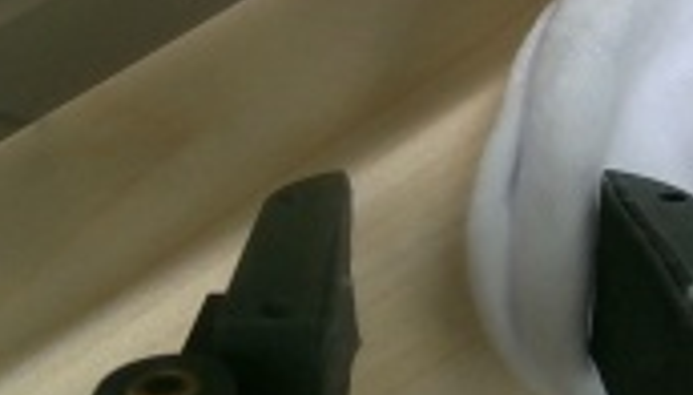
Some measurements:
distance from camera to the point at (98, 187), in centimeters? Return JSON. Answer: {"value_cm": 13.1}
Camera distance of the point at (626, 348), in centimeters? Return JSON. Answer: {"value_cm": 9.0}
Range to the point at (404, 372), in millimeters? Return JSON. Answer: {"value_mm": 132}
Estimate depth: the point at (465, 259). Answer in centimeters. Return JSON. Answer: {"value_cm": 13.2}
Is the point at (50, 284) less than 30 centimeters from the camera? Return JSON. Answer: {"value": true}
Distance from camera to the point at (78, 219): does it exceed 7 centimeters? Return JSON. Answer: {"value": true}
